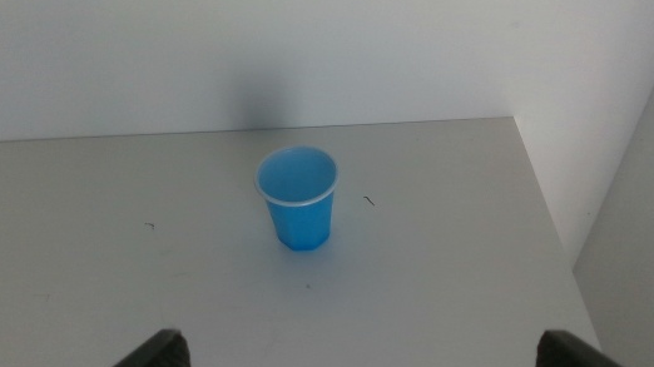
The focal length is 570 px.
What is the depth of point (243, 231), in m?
0.543
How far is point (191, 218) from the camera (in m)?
0.556
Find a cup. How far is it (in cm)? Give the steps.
Location: (298, 172)
Edge pixels: (296, 147), (296, 249)
Span in the image = 249 - 147 = 102 px
Actual span ≈ 9.2 cm
Depth = focal length * actual span / span in the image = 570 * 9.2 / 102 = 51.4 cm
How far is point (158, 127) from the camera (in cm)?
63.6
